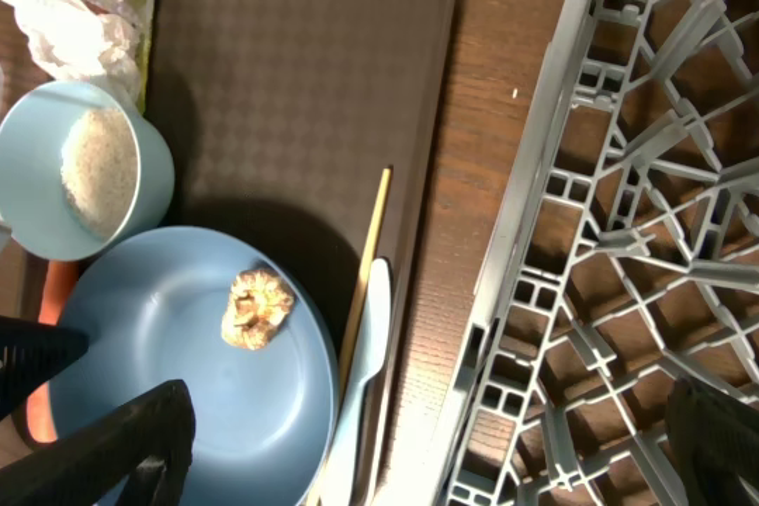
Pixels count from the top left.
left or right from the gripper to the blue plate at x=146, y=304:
left
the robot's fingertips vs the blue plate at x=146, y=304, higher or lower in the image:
lower
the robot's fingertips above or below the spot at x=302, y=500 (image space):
above
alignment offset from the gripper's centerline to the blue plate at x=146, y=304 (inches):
8.2 to the left; 3.9 down
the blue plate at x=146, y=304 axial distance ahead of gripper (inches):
8.1
